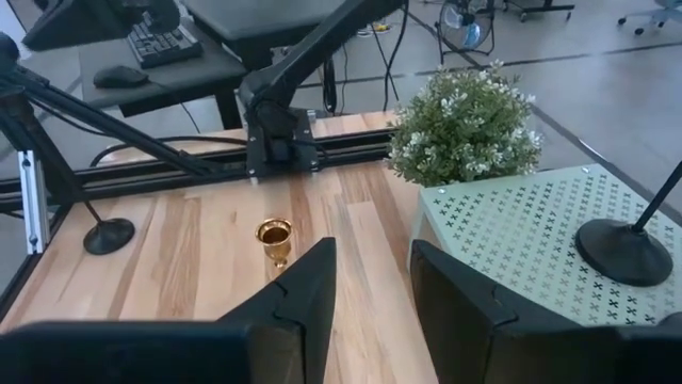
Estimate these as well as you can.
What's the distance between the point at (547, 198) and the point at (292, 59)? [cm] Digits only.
40.9
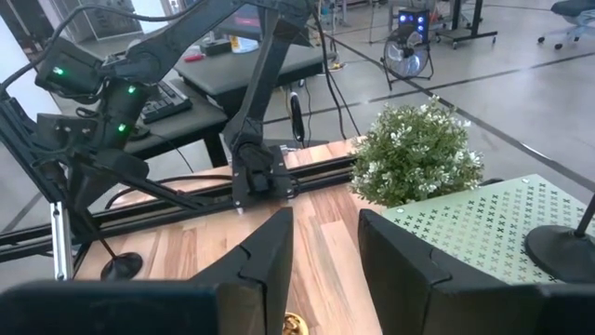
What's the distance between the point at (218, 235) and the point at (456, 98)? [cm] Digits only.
290.1
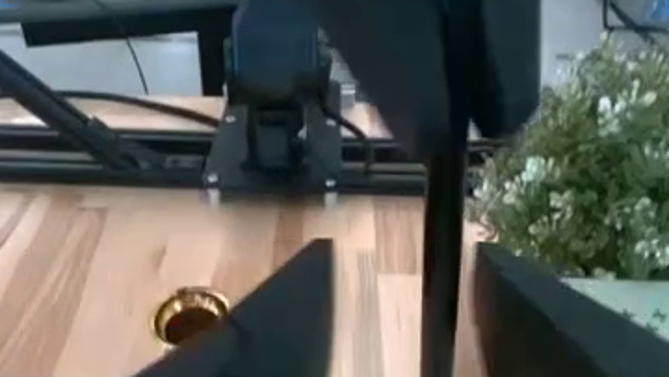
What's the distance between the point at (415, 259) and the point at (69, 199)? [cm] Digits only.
31.5
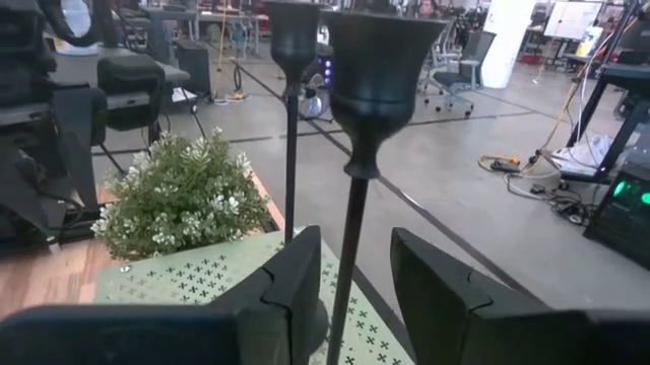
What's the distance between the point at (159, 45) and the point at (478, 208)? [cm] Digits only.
330.5
